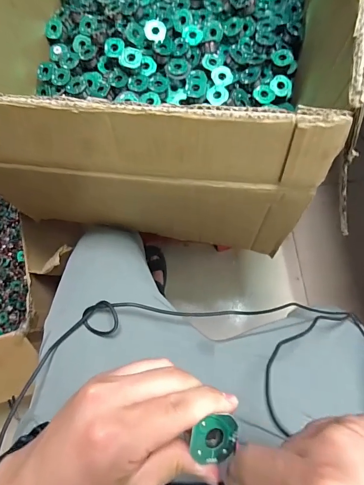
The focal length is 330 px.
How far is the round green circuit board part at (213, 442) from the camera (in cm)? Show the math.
Edges: (213, 414), (213, 464)
Physical size: about 3.1 cm
Apparent size = 464 - 414 = 50 px
Depth = focal length * physical size / apparent size = 330 * 3.1 / 50 = 20.5 cm
